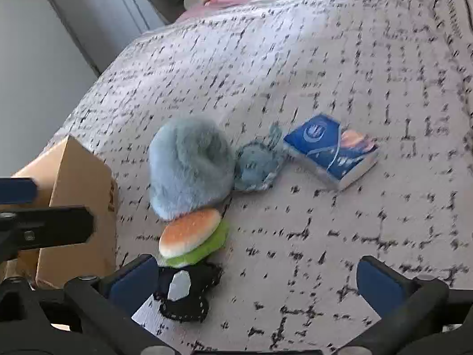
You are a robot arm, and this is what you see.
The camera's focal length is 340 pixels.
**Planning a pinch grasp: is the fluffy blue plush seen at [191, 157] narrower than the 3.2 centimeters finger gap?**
No.

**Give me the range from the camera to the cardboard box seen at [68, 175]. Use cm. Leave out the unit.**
31

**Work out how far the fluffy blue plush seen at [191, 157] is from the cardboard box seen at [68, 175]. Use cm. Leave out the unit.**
15

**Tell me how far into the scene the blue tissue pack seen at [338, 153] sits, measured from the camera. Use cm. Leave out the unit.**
28

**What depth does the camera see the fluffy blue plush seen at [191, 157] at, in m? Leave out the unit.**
0.27

